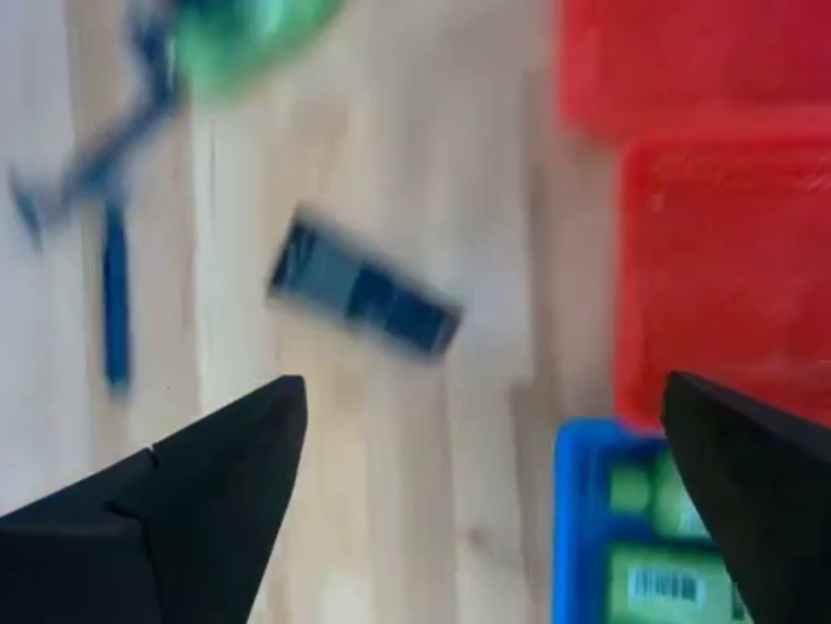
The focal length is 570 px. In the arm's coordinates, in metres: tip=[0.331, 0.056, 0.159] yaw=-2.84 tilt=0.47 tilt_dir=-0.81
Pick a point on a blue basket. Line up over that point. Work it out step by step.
Blue basket: pixel (603, 529)
Going straight down, the gripper lands at: (541, 367)
Gap right in the image: about 0.028 m
Gap up in the image: about -0.074 m
Image right, in the arm's axes = (cos(yaw), sin(yaw)) = (cos(-2.84), sin(-2.84)) = (-0.955, -0.297)
Image up, in the arm's axes = (-sin(yaw), cos(yaw)) = (0.297, -0.955)
Move = gap right * image right + gap up * image up = 0.028 * (-0.955, -0.297) + (-0.074) * (0.297, -0.955) = (-0.049, 0.062) m
Goal = tip + move = (0.331, 0.056) + (-0.049, 0.062) = (0.282, 0.118) m
Length of the move = sqrt((-0.049)^2 + 0.062^2) = 0.079 m
Lined up to begin with (within 0.02 m)? 0.079 >= 0.02, so no
